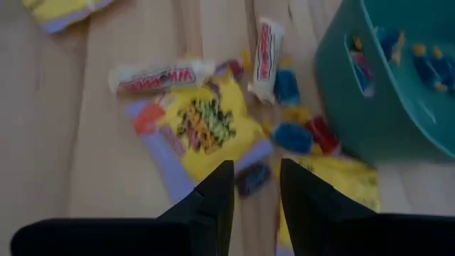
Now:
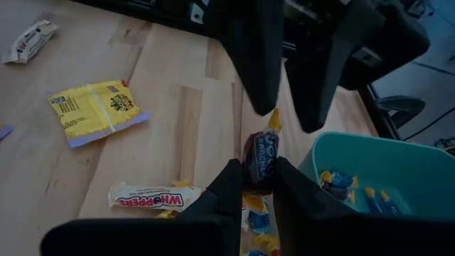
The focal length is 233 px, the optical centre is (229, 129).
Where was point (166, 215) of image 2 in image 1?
[179, 97]
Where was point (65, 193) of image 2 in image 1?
[59, 87]
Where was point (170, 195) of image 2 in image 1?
[178, 71]
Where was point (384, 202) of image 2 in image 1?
[437, 59]
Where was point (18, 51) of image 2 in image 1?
out of view
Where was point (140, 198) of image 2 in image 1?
[144, 80]
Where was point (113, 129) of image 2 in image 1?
[92, 8]
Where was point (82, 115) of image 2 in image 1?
out of view
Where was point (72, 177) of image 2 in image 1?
[62, 69]
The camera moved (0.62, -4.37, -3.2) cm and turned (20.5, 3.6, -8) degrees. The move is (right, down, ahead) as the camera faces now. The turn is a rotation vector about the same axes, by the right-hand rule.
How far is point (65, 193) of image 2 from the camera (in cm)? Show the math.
In image 1: (59, 87)
Lens distortion: small
Without the rotation = (59, 87) rotated by (-20.5, -3.6, 8) degrees = (41, 146)
Parallax in y = 146 - 193 = -47 px
Pixels from centre = 146 - 129 = 17 px
Depth = (focal length * move down - pixels from centre * move ahead) / parallax = (233 * (-4.37) - 17 * (-3.2)) / (-47) = (-1018.21 - (-54.4)) / (-47) = -963.81 / (-47) = 20.5 cm
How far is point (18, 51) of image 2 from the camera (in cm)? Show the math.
In image 1: out of view, so can't triangulate
Estimated depth ≈ 25.2 cm
